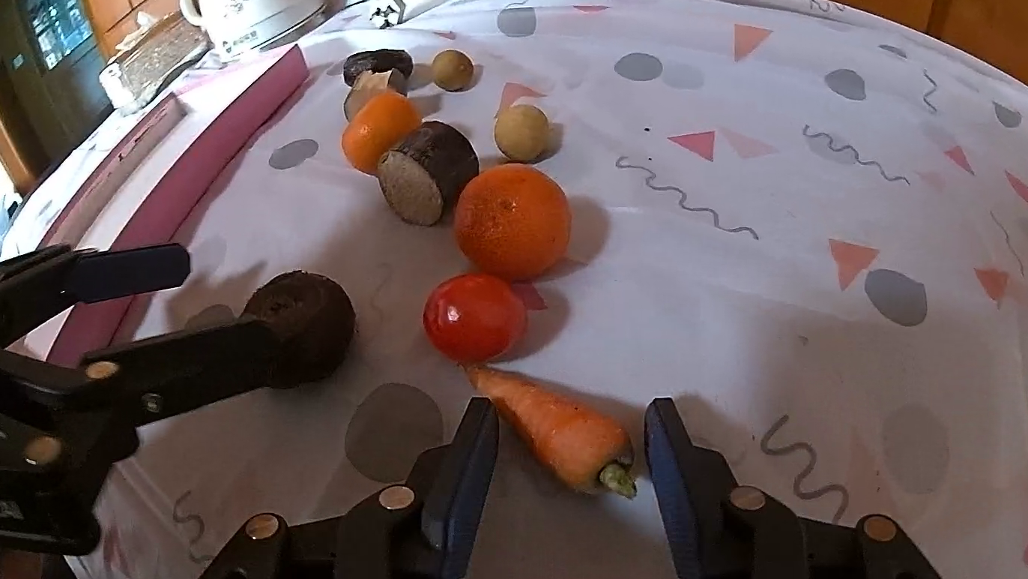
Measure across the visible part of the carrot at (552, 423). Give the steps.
Physical size ≈ 1.7 cm
Edge pixels: (537, 458), (564, 397)
Size in the image = √((564 − 537)² + (458 − 397)²) = 67 px
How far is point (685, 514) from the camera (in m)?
0.077
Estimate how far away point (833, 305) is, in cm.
14.6
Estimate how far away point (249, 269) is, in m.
0.167
